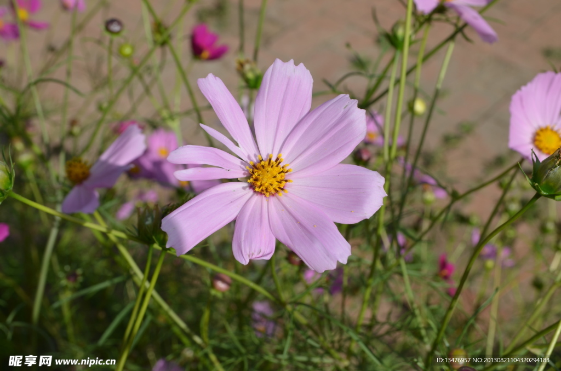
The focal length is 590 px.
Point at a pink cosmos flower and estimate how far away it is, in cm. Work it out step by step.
Pixel: (279, 174)
Opposite edges: (168, 234), (365, 125)
Size in pixels = sqrt((365 - 168)^2 + (234 - 125)^2) = 225 px
Real size: about 7.1 cm
Depth = focal length * real size / size in pixels = 590 * 7.1 / 225 = 18.6 cm
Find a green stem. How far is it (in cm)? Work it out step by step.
Pixel: (467, 274)
Opposite edges: (424, 363), (536, 193)
Size in pixels = sqrt((536 - 424)^2 + (363 - 193)^2) = 204 px
Real size: about 5.6 cm
Depth = focal length * real size / size in pixels = 590 * 5.6 / 204 = 16.2 cm
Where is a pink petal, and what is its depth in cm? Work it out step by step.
Pixel: (281, 103)
Opposite edges: (263, 157), (293, 61)
Size in pixels = sqrt((293 - 263)^2 + (157 - 61)^2) = 101 px
Real size: about 3.3 cm
Depth = focal length * real size / size in pixels = 590 * 3.3 / 101 = 19.3 cm
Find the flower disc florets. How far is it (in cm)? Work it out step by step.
Pixel: (269, 175)
Opposite edges: (246, 168), (291, 181)
Size in pixels = sqrt((291 - 246)^2 + (181 - 168)^2) = 47 px
Real size: about 1.6 cm
Depth = focal length * real size / size in pixels = 590 * 1.6 / 47 = 20.1 cm
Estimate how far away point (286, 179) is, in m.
0.200
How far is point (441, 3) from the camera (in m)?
0.211
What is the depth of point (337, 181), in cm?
18.7
